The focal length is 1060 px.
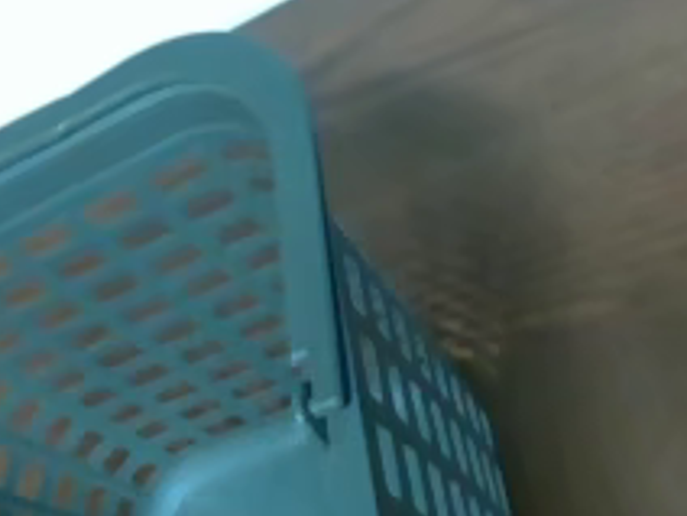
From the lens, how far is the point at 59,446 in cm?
57.6

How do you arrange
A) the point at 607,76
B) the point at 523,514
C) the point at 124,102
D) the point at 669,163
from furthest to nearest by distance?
the point at 607,76, the point at 669,163, the point at 523,514, the point at 124,102

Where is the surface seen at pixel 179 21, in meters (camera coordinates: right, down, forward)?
(-0.124, -0.180, 0.823)

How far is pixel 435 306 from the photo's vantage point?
0.626m

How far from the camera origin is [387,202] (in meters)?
0.677

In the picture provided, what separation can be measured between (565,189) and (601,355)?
0.352 feet

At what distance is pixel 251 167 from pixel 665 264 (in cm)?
25.9

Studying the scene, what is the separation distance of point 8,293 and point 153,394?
11.4 centimetres

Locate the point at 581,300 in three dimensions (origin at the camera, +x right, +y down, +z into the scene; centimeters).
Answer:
(13.3, 2.4, 58.0)

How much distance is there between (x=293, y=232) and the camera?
327 mm

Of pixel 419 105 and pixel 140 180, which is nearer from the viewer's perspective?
pixel 140 180

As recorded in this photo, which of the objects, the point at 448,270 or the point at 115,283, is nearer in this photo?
the point at 115,283

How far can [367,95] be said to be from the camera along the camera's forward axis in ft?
2.382

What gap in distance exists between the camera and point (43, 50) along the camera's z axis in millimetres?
834

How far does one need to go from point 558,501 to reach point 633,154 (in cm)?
20.4

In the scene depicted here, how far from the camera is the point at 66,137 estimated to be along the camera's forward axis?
41.4 cm

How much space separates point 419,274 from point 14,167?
28.4 cm

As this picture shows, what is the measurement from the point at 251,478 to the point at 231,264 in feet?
0.597

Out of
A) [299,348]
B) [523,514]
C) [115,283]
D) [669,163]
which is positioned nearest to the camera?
[299,348]

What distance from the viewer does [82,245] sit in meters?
0.460

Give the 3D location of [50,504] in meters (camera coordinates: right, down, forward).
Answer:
(-0.159, 0.134, 0.575)

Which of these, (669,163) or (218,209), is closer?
(218,209)

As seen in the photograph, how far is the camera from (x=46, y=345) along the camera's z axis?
1.702 feet
